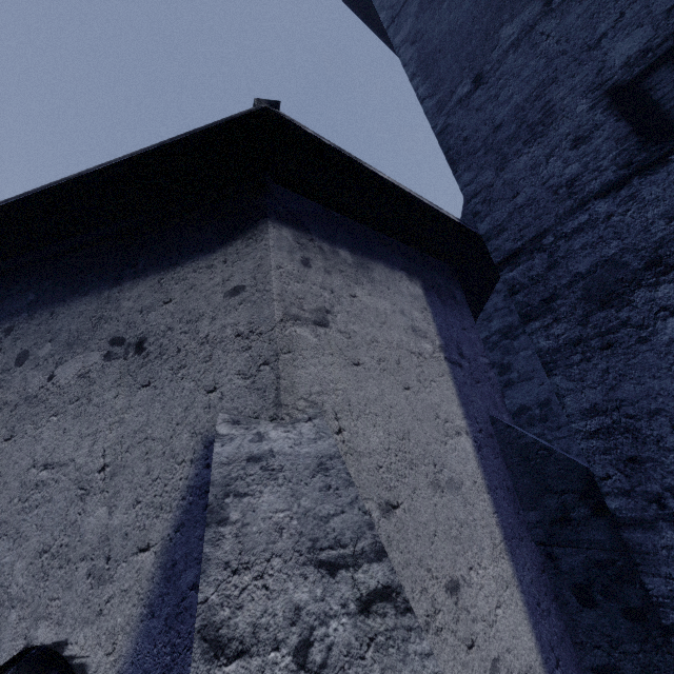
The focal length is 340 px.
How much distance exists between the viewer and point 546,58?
350 cm

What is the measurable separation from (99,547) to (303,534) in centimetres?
163

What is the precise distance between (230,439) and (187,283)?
1.52 metres

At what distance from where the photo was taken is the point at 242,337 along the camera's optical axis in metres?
2.50

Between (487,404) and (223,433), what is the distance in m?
2.88

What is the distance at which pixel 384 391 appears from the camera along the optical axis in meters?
2.84

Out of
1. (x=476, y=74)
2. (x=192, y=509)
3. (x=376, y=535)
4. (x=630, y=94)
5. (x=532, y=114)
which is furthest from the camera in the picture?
(x=476, y=74)

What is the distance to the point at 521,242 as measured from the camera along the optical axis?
133 inches

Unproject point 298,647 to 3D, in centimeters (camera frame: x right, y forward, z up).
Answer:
(-11, 100, -92)

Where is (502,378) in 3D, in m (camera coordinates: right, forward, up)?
(2.88, 5.86, -0.72)

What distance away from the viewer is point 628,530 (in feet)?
7.93

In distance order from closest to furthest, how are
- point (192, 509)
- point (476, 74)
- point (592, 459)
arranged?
1. point (192, 509)
2. point (592, 459)
3. point (476, 74)

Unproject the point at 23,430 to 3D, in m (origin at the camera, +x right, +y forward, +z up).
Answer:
(-2.47, 2.66, -0.74)

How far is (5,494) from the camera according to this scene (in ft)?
8.05

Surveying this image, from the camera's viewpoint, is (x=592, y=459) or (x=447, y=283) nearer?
(x=592, y=459)

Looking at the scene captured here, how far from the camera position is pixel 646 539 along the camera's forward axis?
2336 millimetres

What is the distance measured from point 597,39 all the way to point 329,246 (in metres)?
3.13

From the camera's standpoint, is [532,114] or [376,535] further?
[532,114]

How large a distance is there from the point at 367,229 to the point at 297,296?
1.62 metres

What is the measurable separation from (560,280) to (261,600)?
129 inches

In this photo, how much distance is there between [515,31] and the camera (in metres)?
3.85

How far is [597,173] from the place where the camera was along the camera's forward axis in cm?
295

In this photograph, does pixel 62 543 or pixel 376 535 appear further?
pixel 62 543
